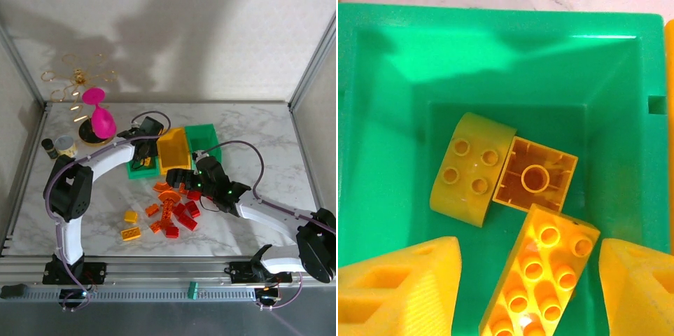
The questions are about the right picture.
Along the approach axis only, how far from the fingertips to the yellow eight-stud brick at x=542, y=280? That'd be 10 millimeters.
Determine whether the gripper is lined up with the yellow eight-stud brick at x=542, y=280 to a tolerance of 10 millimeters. no
